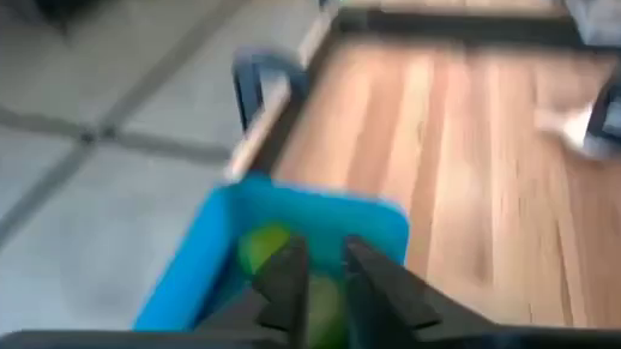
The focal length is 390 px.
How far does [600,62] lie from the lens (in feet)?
1.472

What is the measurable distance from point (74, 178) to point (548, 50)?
1770 millimetres

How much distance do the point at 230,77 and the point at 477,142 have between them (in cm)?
197.5

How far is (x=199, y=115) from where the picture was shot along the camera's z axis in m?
1.922

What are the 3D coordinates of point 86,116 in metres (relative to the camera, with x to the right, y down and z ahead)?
(-1.181, -0.304, 1.995)

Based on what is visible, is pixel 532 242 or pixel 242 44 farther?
pixel 242 44

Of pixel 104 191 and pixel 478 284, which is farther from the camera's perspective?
pixel 104 191

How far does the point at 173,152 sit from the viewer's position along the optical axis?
68.00 inches

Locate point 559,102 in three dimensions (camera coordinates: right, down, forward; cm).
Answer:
(25.2, -7.3, 40.5)

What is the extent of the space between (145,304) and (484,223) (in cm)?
24.6

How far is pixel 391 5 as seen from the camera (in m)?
0.563

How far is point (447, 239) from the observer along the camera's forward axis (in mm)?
295

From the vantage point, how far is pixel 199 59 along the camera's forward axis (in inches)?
93.13

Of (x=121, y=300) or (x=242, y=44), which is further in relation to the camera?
(x=242, y=44)

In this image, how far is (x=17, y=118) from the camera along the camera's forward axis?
6.659ft

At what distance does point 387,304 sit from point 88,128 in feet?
7.160

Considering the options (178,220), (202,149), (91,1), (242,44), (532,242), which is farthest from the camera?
(91,1)

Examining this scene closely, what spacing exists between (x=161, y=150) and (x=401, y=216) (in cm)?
169.4

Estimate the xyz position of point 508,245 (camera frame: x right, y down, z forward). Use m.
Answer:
(0.145, 0.052, 0.288)

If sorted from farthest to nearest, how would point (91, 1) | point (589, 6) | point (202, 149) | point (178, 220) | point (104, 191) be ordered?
point (91, 1)
point (202, 149)
point (104, 191)
point (178, 220)
point (589, 6)

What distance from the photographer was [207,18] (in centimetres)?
281.0

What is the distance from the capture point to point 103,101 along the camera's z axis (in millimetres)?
2094

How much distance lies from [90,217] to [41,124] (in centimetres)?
87.2
